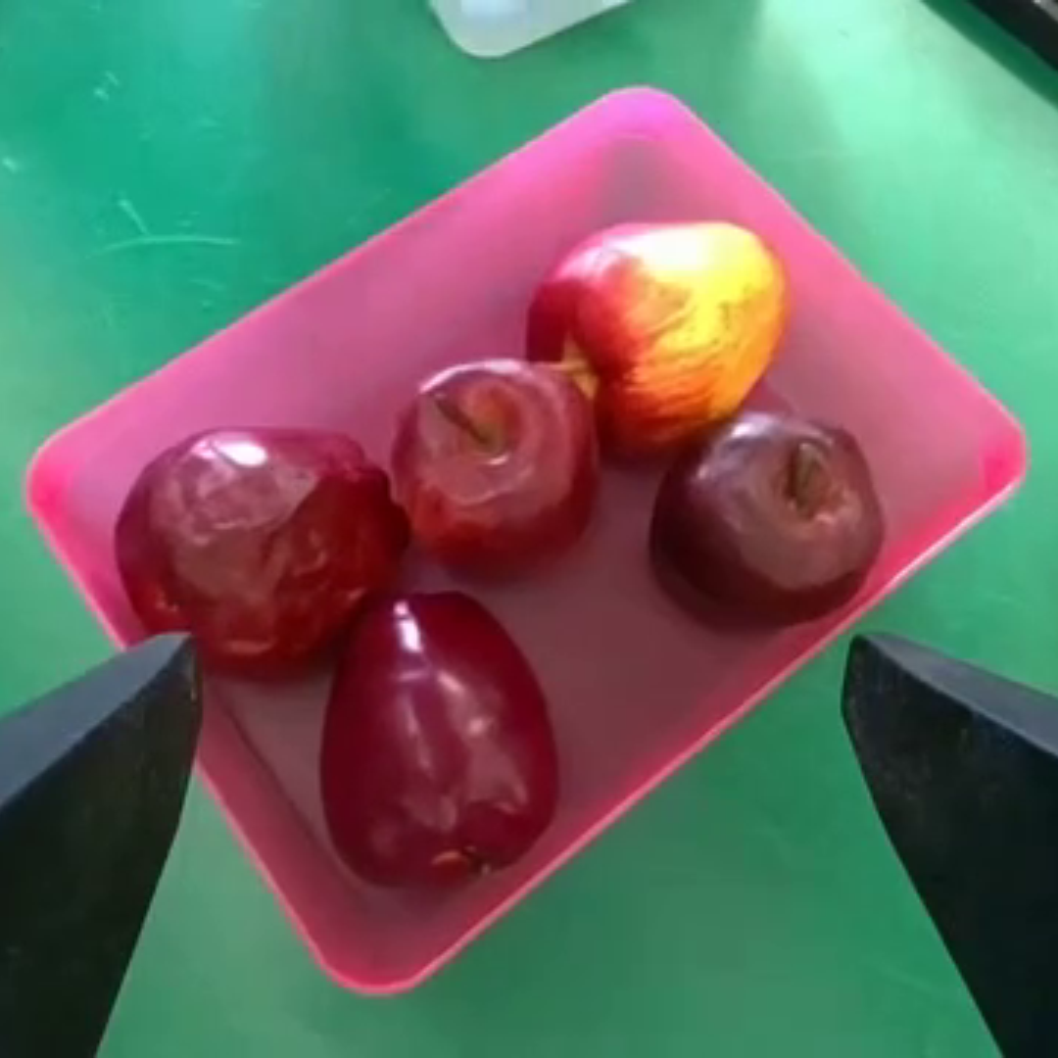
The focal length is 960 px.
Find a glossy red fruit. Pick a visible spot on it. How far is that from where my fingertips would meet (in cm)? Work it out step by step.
Where the fingertips would meet: at (553, 692), depth ~ 10.9 cm
Glossy red fruit: at (439, 759), depth ~ 26.0 cm
Ahead = object depth - fingertip depth = 26.0 - 10.9 = 15.1 cm
Right of the fingertips ~ -1.6 cm
Down from the fingertips ~ 4.4 cm
Straight-line distance = sqrt(ahead**2 + right**2 + down**2) = sqrt(15.1**2 + (-1.6)**2 + 4.4**2) = 15.8 cm
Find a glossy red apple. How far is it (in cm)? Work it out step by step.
Position in the image: (498, 439)
Edges: (495, 360), (495, 571)
Apparent size = 571 - 360 = 211 px
Real size ~ 6.3 cm
Depth = focal length * real size / apparent size = 960 * 6.3 / 211 = 28.7 cm
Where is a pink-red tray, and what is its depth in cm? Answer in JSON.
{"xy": [412, 307], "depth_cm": 34.4}
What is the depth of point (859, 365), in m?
0.31
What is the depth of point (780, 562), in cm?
27.3
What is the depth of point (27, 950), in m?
0.07
